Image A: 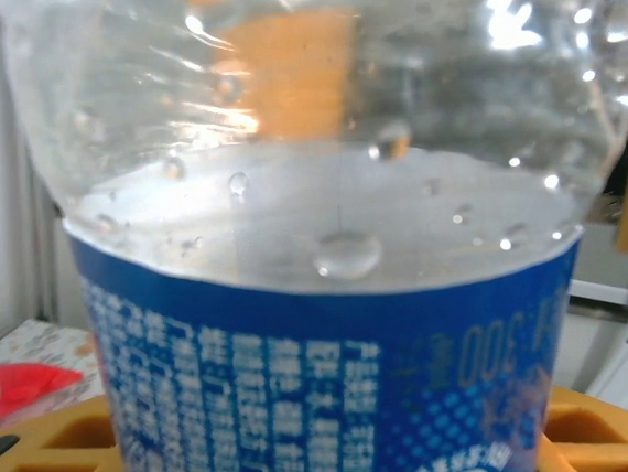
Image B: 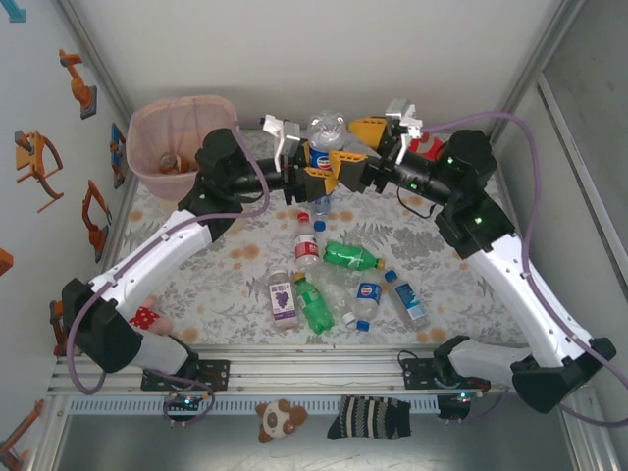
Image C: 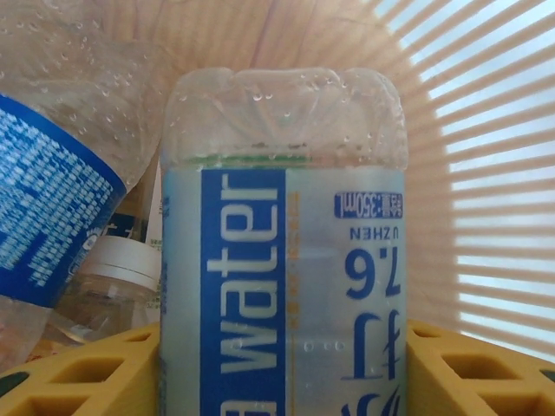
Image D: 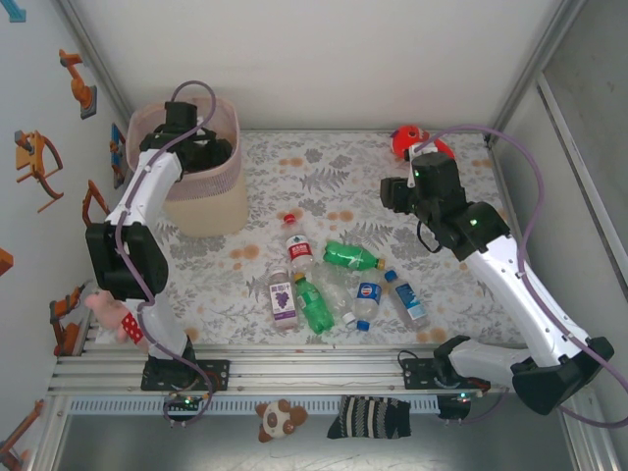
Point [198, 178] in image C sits 6.4 cm from the camera.
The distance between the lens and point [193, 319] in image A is 4.7 cm.
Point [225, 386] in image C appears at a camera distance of 6.1 cm.
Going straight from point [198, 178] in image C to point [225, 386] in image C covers 3.8 cm.
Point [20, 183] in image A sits 72.8 cm from the camera.
